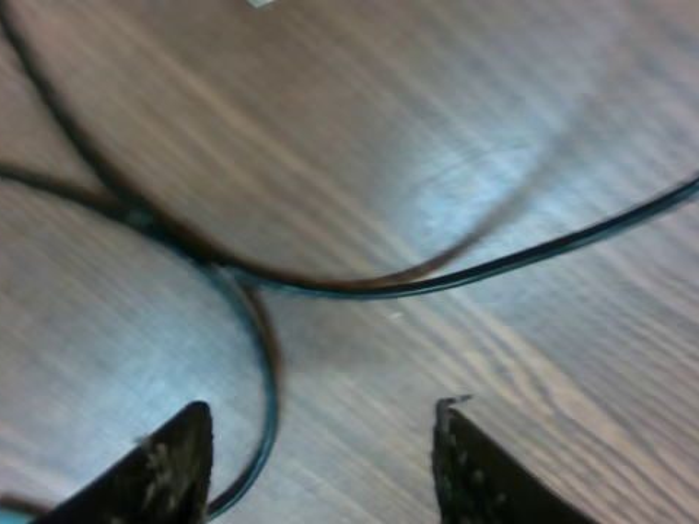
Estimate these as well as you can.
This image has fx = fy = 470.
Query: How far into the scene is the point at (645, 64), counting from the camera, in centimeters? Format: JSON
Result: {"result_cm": 15.8}
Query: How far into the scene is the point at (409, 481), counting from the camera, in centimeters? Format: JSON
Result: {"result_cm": 19.5}
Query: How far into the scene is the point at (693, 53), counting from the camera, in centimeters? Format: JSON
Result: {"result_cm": 15.8}
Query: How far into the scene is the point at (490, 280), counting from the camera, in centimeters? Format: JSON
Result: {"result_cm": 17.5}
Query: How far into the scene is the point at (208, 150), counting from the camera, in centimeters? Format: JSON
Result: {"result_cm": 16.2}
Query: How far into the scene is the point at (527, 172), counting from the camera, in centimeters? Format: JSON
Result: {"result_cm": 16.6}
